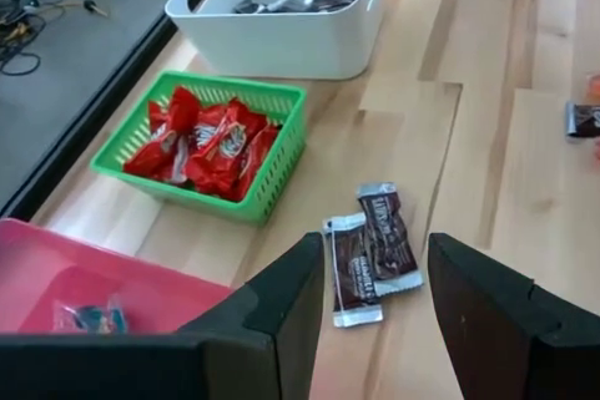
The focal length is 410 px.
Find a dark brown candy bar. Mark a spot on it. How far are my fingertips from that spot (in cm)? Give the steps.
Where the fingertips would meet: at (377, 249), depth ≈ 11.0 cm
Dark brown candy bar: at (399, 277), depth ≈ 26.6 cm
Forward = object depth - fingertip depth = 26.6 - 11.0 = 15.6 cm
Right of the fingertips ≈ 2.9 cm
Down from the fingertips ≈ 4.6 cm
Straight-line distance = √(forward² + right² + down²) = √(15.6² + 2.9² + 4.6²) = 16.5 cm
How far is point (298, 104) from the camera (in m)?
0.310
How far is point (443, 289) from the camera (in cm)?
9.3
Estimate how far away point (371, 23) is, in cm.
38.5
